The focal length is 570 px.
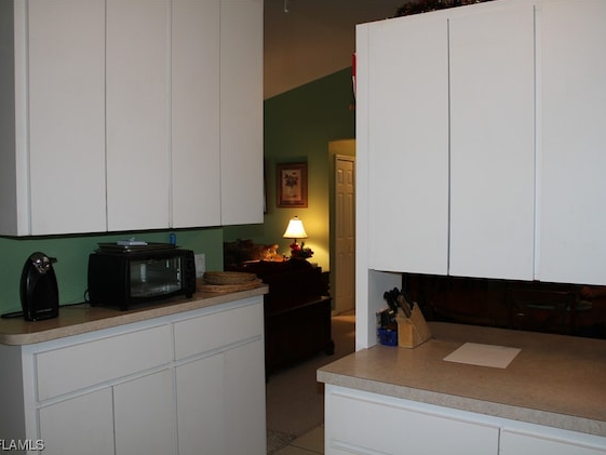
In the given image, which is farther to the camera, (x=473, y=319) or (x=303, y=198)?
(x=303, y=198)

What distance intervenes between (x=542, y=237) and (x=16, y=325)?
194cm

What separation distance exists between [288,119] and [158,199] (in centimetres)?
539

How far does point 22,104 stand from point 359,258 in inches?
54.8

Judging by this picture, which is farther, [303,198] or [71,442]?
[303,198]

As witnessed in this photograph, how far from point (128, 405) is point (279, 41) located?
4.40 metres

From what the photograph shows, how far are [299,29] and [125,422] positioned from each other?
14.5ft

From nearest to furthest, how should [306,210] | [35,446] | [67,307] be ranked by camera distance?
[35,446] → [67,307] → [306,210]

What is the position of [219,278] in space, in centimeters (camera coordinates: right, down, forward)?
(-44, 27, 304)

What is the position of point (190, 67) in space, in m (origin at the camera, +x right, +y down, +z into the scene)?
(-0.56, -0.79, 2.82)

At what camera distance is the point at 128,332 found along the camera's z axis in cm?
243

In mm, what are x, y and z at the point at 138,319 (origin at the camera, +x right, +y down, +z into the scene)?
(-704, 394, 2446)

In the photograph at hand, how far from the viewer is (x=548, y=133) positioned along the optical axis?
5.76 feet

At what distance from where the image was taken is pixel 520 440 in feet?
5.13

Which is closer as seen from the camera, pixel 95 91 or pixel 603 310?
pixel 95 91

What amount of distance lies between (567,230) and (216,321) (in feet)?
5.68

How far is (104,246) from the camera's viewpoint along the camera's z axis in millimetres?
2636

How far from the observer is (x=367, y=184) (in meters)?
2.10

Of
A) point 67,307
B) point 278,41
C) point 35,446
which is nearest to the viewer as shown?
point 35,446

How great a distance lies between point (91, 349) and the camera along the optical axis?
228 cm

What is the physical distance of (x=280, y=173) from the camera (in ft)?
26.0

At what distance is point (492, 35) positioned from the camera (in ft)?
6.08

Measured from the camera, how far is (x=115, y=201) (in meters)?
2.50
